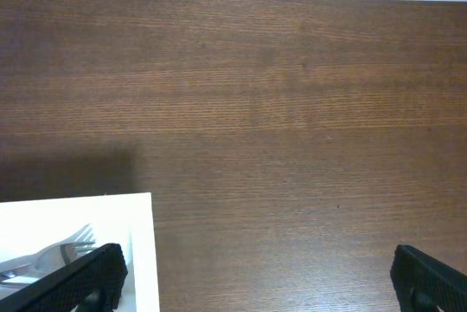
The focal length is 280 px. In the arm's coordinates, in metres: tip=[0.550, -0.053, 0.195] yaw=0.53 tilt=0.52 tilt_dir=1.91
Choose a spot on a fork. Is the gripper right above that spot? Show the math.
Fork: at (59, 254)
Where the gripper would land: (234, 203)
Error right in the picture ≈ -0.169 m
Error up in the picture ≈ -0.049 m
Picture right, in the arm's axes = (cos(yaw), sin(yaw)) = (cos(0.53), sin(0.53)) = (0.863, 0.506)
Picture up, in the arm's axes = (-sin(yaw), cos(yaw)) = (-0.506, 0.863)
Move = error right × picture right + error up × picture up = -0.169 × (0.863, 0.506) + (-0.049) × (-0.506, 0.863) = (-0.121, -0.128) m
Goal = tip + move = (0.550, -0.053) + (-0.121, -0.128) = (0.429, -0.181) m
Length of the move = √((-0.121)² + (-0.128)²) = 0.176 m
Lined up (within 0.02 m)? 0.176 ≥ 0.02, so no
